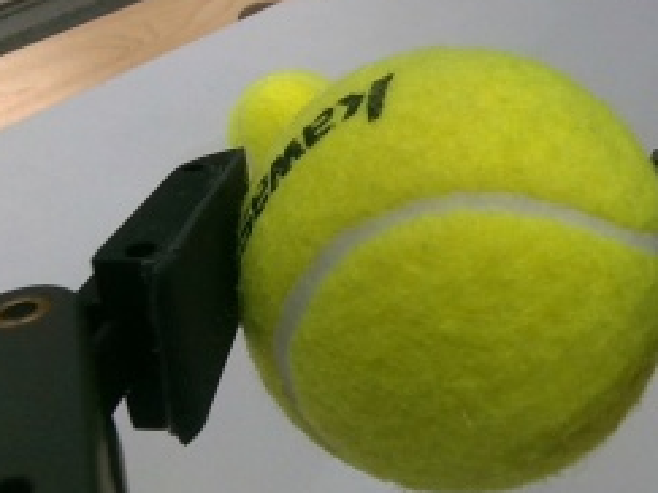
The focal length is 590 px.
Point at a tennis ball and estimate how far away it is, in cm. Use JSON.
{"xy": [458, 264], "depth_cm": 7.3}
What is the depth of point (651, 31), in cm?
46.0
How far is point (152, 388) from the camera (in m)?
0.08
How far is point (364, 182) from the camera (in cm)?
7.8
